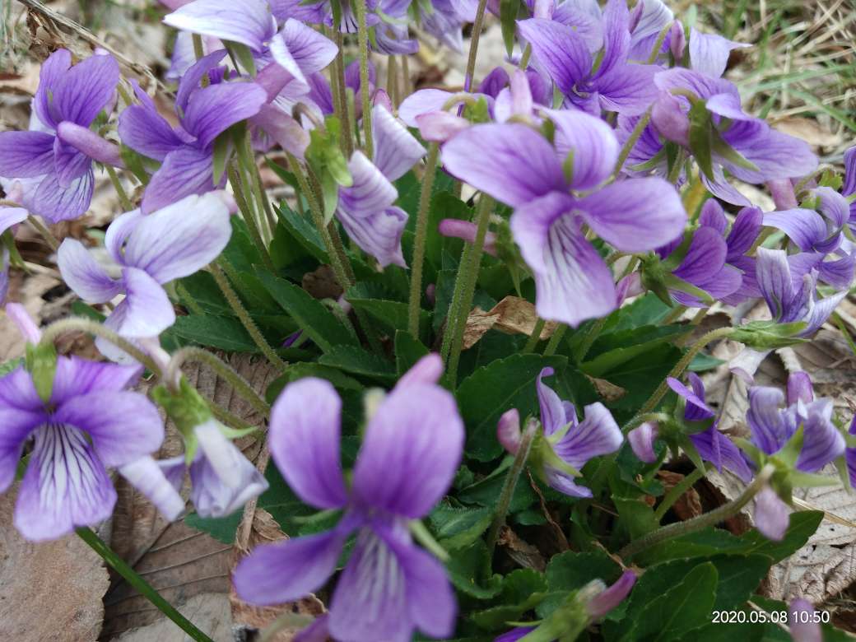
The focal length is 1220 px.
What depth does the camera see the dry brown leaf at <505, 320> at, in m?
0.172
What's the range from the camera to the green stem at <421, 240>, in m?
0.153
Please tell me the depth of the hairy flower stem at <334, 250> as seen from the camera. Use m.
0.160
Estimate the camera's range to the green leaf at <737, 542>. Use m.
0.153
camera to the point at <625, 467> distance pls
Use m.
0.166
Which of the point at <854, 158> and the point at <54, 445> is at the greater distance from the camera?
point at <854, 158>
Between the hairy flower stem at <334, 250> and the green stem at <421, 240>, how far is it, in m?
0.013
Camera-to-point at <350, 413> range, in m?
0.165
